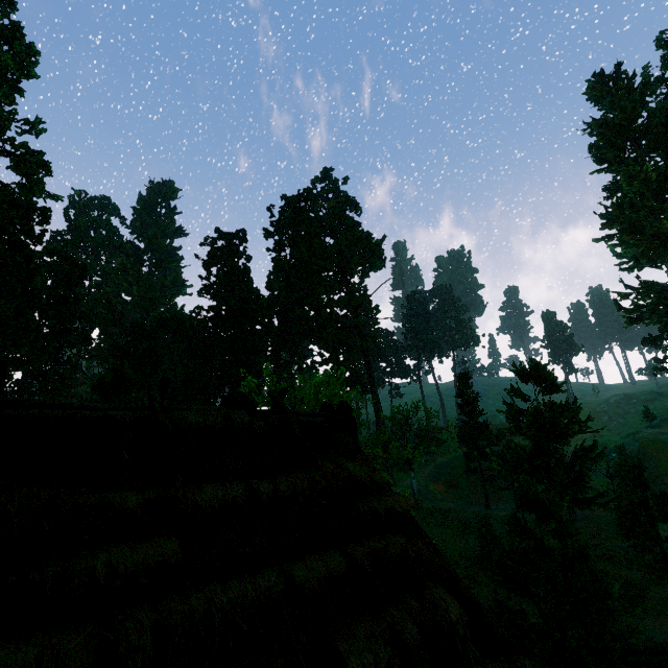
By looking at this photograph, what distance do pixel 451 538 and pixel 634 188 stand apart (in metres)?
61.8

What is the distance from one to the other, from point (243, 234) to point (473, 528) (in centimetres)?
4330

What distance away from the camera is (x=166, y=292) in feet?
230

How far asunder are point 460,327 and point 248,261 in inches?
2103

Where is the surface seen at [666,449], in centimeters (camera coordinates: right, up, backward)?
(4056, -1407, -4075)

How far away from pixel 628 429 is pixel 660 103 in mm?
54934

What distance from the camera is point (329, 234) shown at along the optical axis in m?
60.3

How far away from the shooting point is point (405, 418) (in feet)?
105

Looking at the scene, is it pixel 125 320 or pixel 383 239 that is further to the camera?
pixel 125 320

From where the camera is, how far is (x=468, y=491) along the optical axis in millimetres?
43031

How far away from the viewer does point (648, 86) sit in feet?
183

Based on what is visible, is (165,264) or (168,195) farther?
(168,195)

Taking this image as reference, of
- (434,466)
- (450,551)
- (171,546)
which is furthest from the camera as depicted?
(434,466)

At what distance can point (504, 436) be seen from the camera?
39875 millimetres

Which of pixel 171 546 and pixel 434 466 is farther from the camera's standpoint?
pixel 434 466

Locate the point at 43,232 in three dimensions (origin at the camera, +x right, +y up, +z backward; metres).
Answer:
(-27.14, 9.50, -31.19)

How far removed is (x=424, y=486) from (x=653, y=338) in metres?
51.1

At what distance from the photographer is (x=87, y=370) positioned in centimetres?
6794

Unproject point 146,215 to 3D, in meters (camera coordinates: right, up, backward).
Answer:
(-41.12, 26.00, -73.31)

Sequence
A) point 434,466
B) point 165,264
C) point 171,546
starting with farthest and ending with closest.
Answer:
point 165,264 > point 434,466 > point 171,546

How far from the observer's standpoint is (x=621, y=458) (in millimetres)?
38719

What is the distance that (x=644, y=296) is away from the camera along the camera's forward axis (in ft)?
190

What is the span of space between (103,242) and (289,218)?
148 feet
